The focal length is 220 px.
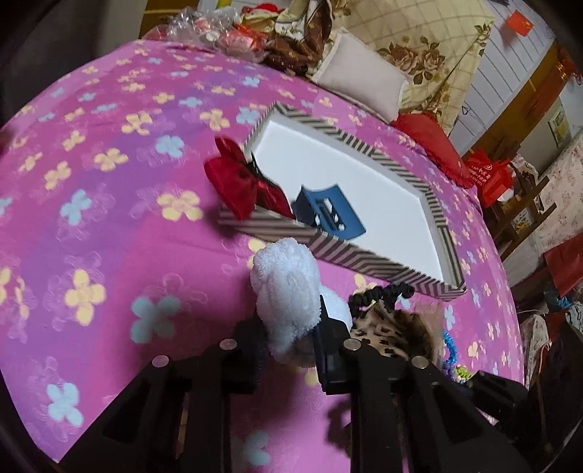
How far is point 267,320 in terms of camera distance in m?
0.09

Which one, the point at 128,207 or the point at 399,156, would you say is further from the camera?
the point at 399,156

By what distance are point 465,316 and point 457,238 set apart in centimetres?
20.7

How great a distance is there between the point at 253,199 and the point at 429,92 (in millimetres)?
1138

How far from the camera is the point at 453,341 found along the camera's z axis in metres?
0.22

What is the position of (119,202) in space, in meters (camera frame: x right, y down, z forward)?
(-0.155, -0.037, 0.155)

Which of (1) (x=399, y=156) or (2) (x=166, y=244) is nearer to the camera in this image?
(2) (x=166, y=244)

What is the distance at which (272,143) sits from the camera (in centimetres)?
27.9

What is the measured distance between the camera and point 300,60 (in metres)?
0.62

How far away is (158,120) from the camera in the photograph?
22.6 cm

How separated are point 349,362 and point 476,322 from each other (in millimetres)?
386

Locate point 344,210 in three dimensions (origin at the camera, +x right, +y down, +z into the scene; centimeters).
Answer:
(5.2, -3.4, 21.7)

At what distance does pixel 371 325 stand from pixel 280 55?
894 millimetres

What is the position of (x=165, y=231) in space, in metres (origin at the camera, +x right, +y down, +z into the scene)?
(-0.103, -0.010, 0.163)

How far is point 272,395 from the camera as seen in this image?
0.13m

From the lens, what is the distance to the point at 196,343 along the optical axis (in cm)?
13.2

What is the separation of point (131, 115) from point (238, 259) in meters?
0.27

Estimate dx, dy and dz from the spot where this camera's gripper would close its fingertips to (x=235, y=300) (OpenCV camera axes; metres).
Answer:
(-0.042, 0.007, 0.030)

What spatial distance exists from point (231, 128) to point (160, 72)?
10.85 inches

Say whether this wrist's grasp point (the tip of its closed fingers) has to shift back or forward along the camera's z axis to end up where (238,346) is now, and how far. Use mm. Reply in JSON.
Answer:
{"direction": "back", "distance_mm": 51}

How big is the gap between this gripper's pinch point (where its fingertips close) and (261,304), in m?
0.04

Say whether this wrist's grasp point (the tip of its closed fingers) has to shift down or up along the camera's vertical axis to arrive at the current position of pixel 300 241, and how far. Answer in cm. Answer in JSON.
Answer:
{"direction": "up", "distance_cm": 3.7}

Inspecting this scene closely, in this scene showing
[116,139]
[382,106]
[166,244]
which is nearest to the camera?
[166,244]

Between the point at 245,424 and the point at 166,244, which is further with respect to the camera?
the point at 166,244

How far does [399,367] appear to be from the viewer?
0.217 ft

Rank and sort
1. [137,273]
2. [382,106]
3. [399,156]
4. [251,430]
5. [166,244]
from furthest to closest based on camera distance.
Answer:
[382,106] → [399,156] → [166,244] → [137,273] → [251,430]

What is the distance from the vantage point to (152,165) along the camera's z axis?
0.620 feet
